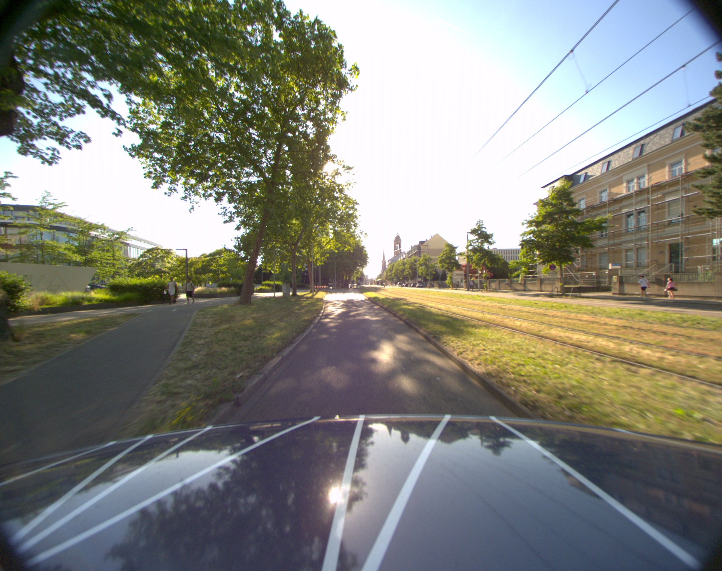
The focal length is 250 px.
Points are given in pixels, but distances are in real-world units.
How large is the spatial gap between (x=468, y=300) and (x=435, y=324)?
11792 millimetres

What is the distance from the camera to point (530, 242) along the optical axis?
24.3 m

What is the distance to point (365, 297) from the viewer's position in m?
28.0

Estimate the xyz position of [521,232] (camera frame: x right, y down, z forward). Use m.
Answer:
(16.15, -5.61, 25.66)

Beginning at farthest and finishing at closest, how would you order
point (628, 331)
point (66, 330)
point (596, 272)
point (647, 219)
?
point (596, 272), point (647, 219), point (66, 330), point (628, 331)

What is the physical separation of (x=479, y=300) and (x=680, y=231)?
25138 mm

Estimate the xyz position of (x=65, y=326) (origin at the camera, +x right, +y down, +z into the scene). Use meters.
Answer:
(-10.10, 1.30, 8.62)

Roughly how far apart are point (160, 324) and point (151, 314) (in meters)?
3.87

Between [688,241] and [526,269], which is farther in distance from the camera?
[526,269]

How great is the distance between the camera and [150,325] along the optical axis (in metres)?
9.25

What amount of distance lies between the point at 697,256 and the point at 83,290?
51327 millimetres

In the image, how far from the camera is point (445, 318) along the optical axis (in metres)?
10.1

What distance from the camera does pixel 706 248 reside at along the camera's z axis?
23833mm

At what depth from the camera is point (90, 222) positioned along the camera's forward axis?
35.1m

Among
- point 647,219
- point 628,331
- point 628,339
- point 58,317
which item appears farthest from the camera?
point 647,219

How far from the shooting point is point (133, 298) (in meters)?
15.3

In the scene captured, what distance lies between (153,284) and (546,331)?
861 inches

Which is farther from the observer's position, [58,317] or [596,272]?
[596,272]

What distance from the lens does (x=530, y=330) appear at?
7.38 m

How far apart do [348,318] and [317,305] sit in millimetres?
6342

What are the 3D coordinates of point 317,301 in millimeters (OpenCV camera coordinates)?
(-4054, 1177, 23050)

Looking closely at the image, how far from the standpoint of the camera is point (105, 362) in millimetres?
5061

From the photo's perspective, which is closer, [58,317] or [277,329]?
[277,329]
